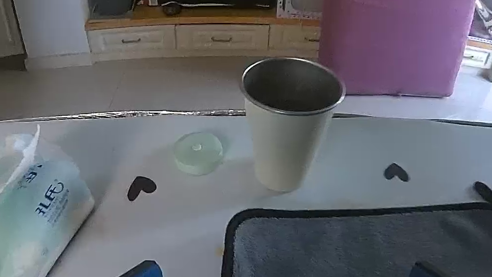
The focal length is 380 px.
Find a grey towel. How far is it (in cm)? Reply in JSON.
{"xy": [367, 263], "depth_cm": 29.7}
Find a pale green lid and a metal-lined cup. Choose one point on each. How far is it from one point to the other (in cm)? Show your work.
Pale green lid: at (199, 153), depth ≈ 36.3 cm
Metal-lined cup: at (290, 122), depth ≈ 27.9 cm
Offset in the image plane ≈ 8.9 cm
Depth offset = 36.3 - 27.9 = 8.4 cm
Total distance = sqrt(offset in the image plane^2 + depth offset^2) = sqrt(8.9^2 + 8.4^2) = 12.2 cm
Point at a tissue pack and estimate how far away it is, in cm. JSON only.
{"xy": [2, 223], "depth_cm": 21.7}
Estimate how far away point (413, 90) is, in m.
1.823
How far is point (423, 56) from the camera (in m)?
1.689
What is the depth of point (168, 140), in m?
0.387
